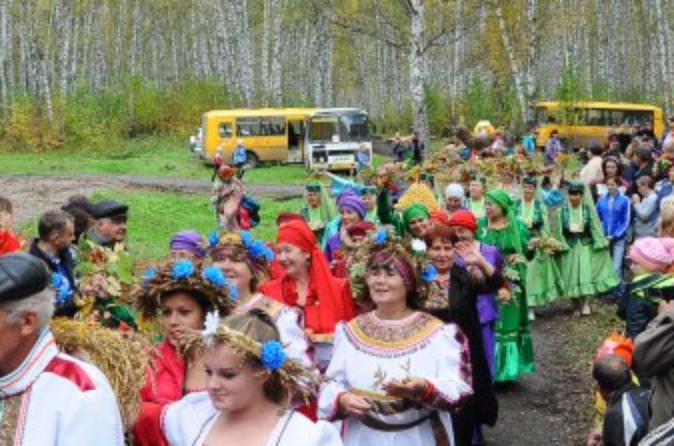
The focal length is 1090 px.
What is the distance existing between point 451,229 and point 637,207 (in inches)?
282

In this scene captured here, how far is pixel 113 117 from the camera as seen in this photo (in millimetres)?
43489

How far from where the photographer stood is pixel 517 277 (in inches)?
373

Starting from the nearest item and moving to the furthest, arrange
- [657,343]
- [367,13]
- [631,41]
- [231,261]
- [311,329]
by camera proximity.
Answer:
[657,343] < [231,261] < [311,329] < [367,13] < [631,41]

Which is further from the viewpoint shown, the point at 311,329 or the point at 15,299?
the point at 311,329

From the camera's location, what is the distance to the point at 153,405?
430cm

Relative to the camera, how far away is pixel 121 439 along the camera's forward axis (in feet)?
11.5

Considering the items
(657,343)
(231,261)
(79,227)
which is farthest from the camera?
(79,227)

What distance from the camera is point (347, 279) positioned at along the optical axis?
6.90m

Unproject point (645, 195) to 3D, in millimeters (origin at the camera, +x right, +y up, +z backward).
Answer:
(3879, 352, -13679)

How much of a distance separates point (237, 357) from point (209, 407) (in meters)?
0.35

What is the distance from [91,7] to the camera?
4630cm

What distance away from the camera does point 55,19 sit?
40.8 metres

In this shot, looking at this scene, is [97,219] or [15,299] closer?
[15,299]

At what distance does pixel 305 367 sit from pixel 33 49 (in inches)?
1603

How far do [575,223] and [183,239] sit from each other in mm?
7795

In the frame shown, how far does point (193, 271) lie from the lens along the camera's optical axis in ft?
15.4

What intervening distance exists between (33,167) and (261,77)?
16.9m

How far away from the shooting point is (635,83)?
150 feet

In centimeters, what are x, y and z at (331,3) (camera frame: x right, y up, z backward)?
(-21, 761, -3778)

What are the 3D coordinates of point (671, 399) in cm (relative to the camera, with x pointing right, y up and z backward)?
(140, -74, -453)

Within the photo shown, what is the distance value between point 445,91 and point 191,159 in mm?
13408

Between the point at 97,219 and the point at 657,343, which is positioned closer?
the point at 657,343
